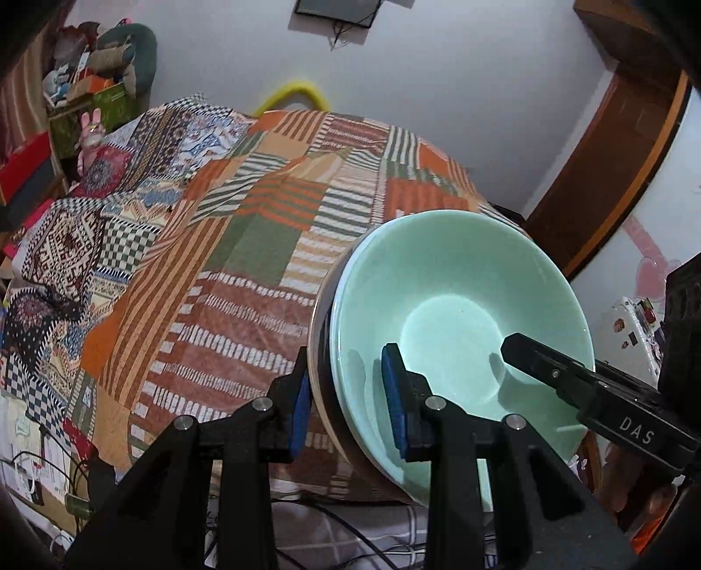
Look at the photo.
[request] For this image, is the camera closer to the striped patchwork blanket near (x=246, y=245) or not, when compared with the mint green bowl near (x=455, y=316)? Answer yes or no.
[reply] No
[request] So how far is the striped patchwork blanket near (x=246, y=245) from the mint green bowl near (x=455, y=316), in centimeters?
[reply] 25.1 cm
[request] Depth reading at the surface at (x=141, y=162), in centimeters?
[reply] 54.7 cm
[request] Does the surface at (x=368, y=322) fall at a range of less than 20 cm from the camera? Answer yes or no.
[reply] Yes
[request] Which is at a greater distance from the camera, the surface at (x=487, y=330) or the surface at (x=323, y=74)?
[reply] The surface at (x=323, y=74)
